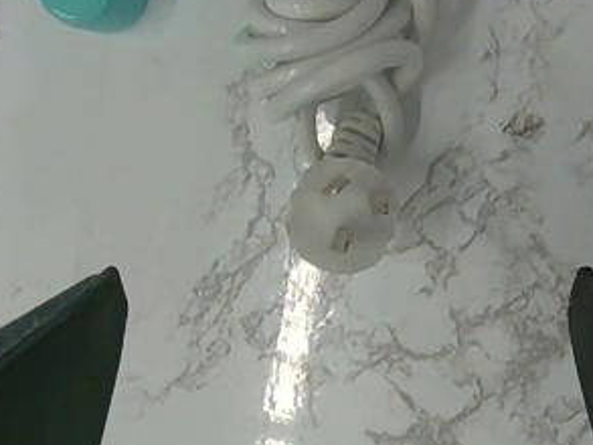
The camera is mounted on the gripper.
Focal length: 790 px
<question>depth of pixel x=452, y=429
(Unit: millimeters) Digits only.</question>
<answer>269</answer>
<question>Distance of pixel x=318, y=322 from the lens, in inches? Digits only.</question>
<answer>11.2</answer>
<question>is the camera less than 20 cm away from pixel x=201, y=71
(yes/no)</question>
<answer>No</answer>
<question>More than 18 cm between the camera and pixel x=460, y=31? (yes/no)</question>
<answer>Yes</answer>
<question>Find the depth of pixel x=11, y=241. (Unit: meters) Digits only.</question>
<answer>0.332</answer>
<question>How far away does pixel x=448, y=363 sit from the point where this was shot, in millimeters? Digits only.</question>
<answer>267</answer>
